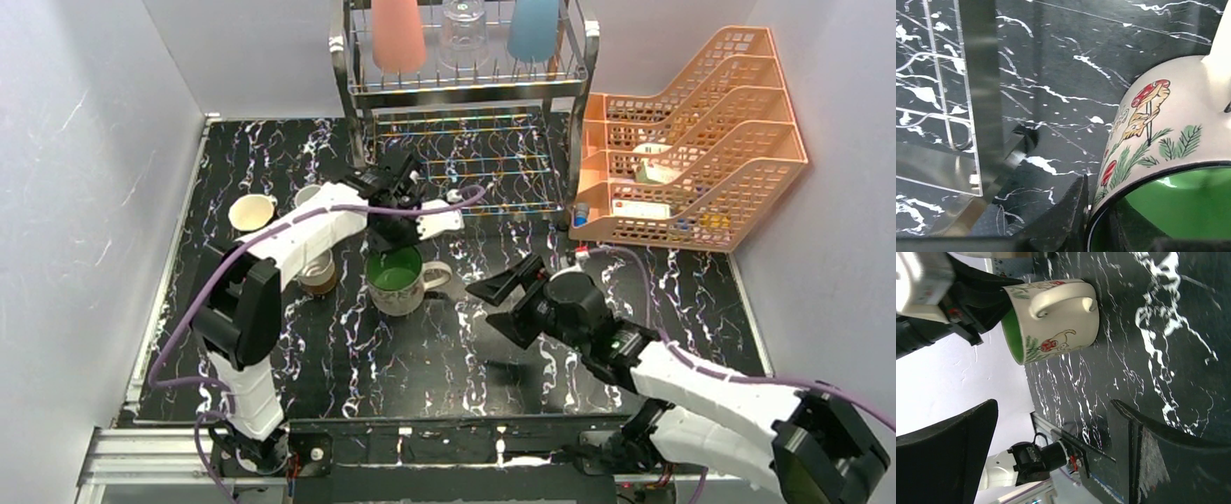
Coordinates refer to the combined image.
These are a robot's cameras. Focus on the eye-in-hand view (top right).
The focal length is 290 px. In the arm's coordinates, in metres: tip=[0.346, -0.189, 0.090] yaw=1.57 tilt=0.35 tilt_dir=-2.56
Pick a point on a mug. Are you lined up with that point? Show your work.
Mug: at (1187, 126)
Where the gripper would land: (1118, 121)
Gap right in the image ≈ 0.037 m
Gap up in the image ≈ 0.050 m
Image right, in the arm's axes = (cos(yaw), sin(yaw)) = (cos(1.57), sin(1.57)) = (0.001, 1.000)
Image up, in the arm's axes = (-sin(yaw), cos(yaw)) = (-1.000, 0.001)
Move = gap right × image right + gap up × image up = 0.037 × (0.001, 1.000) + 0.050 × (-1.000, 0.001) = (-0.050, 0.037) m
New position = tip + move = (0.346, -0.189) + (-0.050, 0.037) = (0.296, -0.152) m
Distance to move = √((-0.050)² + 0.037²) = 0.062 m
Lined up (within 0.02 m)? 0.062 ≥ 0.02, so no
